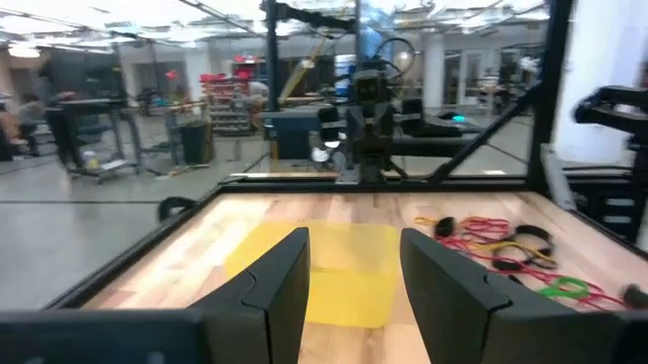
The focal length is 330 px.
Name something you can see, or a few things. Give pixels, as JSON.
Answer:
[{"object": "bin", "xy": [324, 268]}]

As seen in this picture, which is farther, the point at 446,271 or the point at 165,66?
the point at 165,66

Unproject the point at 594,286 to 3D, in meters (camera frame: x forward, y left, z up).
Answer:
(0.370, -0.306, -0.116)

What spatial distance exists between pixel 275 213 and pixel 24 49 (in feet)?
15.236

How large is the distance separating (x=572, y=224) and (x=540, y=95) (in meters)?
0.264

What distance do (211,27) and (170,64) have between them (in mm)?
659

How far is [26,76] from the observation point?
3.480 metres

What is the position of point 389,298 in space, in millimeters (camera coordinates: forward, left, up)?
(326, -62, -114)

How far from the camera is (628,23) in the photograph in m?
2.595

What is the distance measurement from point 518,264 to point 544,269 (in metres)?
0.034

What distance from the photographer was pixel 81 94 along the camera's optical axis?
3422mm

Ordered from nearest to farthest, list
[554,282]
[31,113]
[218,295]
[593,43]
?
[218,295]
[554,282]
[593,43]
[31,113]

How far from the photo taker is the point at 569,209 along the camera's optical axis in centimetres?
57.4

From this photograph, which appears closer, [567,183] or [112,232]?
[567,183]

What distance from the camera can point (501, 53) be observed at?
3.632 metres

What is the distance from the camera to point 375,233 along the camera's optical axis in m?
0.421

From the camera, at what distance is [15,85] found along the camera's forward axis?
137.05 inches

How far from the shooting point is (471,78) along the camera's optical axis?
3.731 metres
